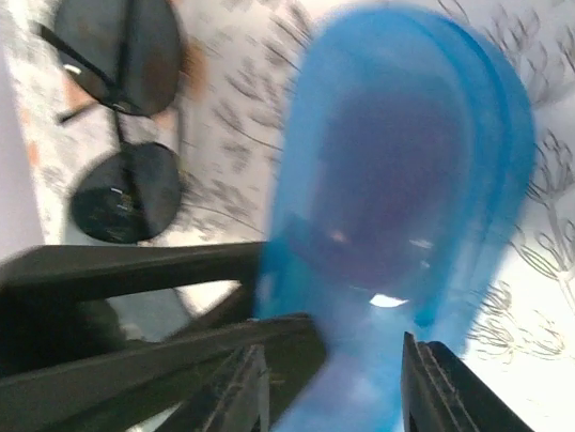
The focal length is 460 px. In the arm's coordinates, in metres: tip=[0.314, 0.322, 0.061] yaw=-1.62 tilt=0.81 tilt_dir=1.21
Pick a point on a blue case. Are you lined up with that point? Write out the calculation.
Blue case: at (397, 149)
Where the gripper would land if lowered vertically: (468, 300)
Error right in the picture ≈ -0.019 m
Error up in the picture ≈ 0.042 m
Picture right, in the arm's axes = (cos(yaw), sin(yaw)) = (cos(-1.62), sin(-1.62)) = (-0.049, -0.999)
Picture up, in the arm's axes = (-sin(yaw), cos(yaw)) = (0.999, -0.049)
Move = error right * picture right + error up * picture up = -0.019 * (-0.049, -0.999) + 0.042 * (0.999, -0.049) = (0.043, 0.017) m
New position = tip + move = (0.314, 0.322) + (0.043, 0.017) = (0.357, 0.339) m
Distance to move = sqrt(0.043^2 + 0.017^2) = 0.046 m
Lined up (within 0.02 m)? 0.046 >= 0.02, so no
